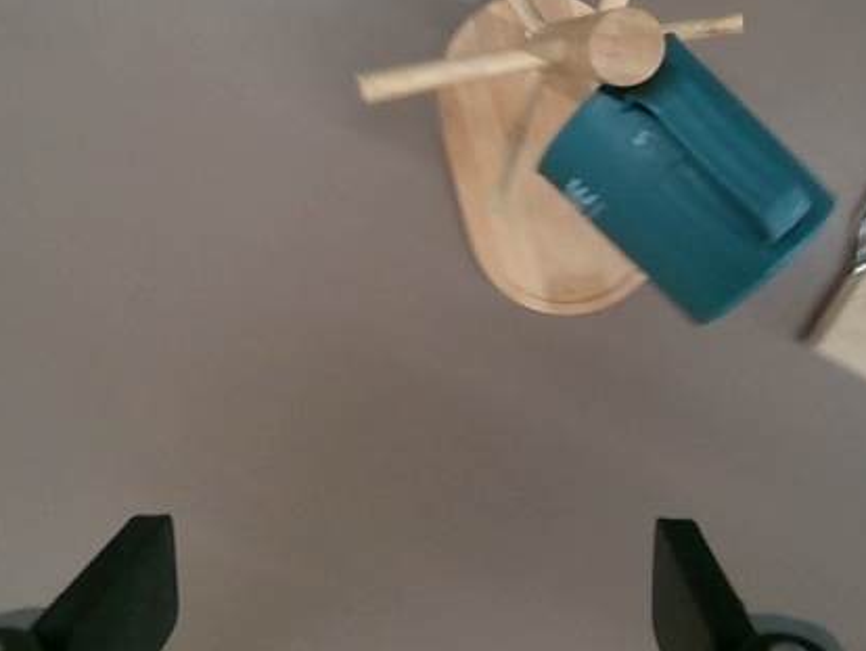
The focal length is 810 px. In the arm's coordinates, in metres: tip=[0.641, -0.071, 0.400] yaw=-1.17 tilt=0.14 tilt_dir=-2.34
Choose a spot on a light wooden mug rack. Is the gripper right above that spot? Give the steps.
Light wooden mug rack: at (526, 61)
Where the gripper would land: (417, 225)
Gap right in the image ≈ 0.044 m
Gap up in the image ≈ 0.103 m
Image right, in the arm's axes = (cos(yaw), sin(yaw)) = (cos(-1.17), sin(-1.17)) = (0.390, -0.921)
Image up, in the arm's axes = (-sin(yaw), cos(yaw)) = (0.921, 0.390)
Move = gap right · image right + gap up · image up = 0.044 · (0.390, -0.921) + 0.103 · (0.921, 0.390) = (0.112, 0.000) m
Goal = tip + move = (0.641, -0.071) + (0.112, 0.000) = (0.753, -0.071) m
Length of the move = √(0.112² + 0.000²) = 0.112 m
Lined up (within 0.02 m)? 0.112 ≥ 0.02, so no
